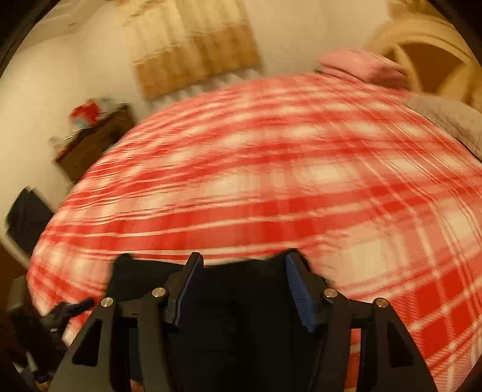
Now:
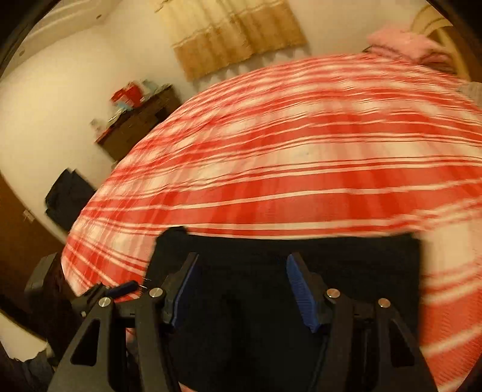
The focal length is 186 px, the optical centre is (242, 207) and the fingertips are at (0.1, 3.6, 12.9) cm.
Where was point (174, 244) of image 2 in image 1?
[132, 267]
